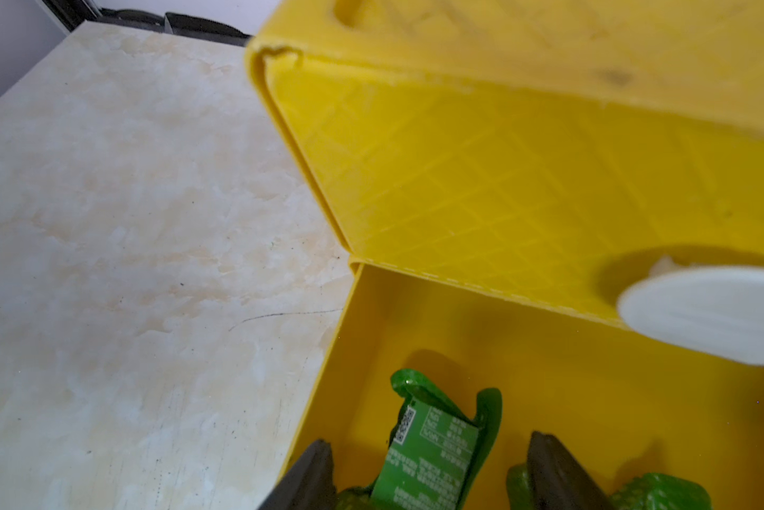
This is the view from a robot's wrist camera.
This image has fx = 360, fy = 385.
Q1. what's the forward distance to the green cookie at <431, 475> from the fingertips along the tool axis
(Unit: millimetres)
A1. 26

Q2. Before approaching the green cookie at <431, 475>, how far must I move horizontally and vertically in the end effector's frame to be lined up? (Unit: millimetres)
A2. 1 left and 47 down

